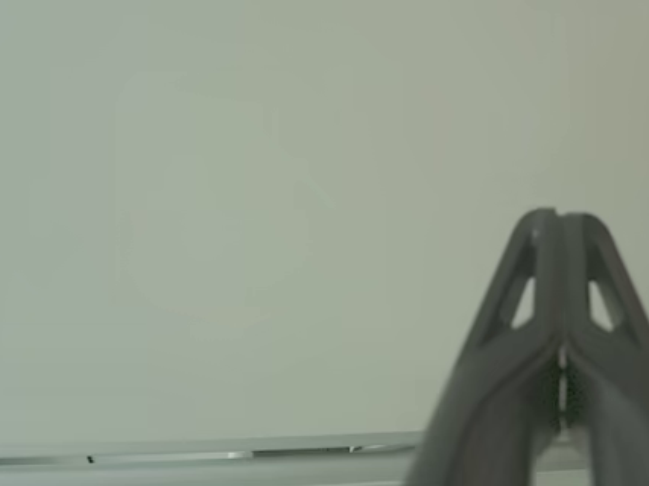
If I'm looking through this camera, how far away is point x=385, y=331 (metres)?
0.913 metres or so.

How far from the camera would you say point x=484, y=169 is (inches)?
Looks like 30.0 inches.

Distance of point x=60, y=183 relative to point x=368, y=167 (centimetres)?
Just about 30.1 centimetres.

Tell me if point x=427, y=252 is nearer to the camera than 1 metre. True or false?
true

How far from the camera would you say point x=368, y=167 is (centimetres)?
I'd estimate 77.9 centimetres.

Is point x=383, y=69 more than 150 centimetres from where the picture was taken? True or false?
false

